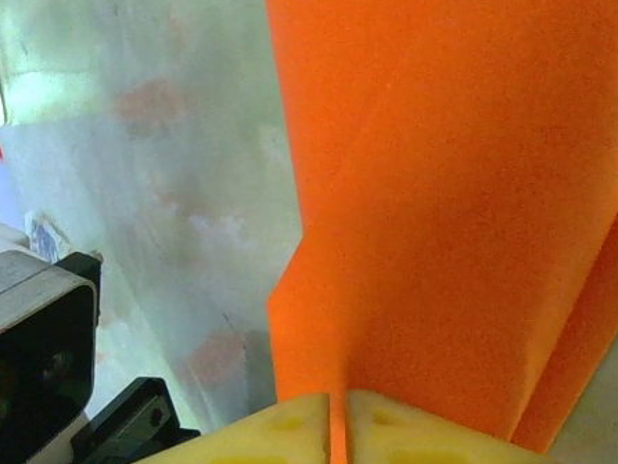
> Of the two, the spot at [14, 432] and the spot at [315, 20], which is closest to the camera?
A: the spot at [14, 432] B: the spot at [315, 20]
B: the spot at [315, 20]
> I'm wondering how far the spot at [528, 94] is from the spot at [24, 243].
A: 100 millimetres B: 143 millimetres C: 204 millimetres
B: 143 millimetres
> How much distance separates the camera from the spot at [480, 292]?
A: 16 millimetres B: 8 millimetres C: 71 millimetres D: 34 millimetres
C: 71 millimetres
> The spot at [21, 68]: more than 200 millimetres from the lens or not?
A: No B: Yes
B: Yes
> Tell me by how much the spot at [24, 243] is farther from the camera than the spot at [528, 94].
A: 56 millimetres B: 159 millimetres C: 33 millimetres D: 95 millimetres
D: 95 millimetres
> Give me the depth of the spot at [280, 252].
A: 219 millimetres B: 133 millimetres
B: 133 millimetres
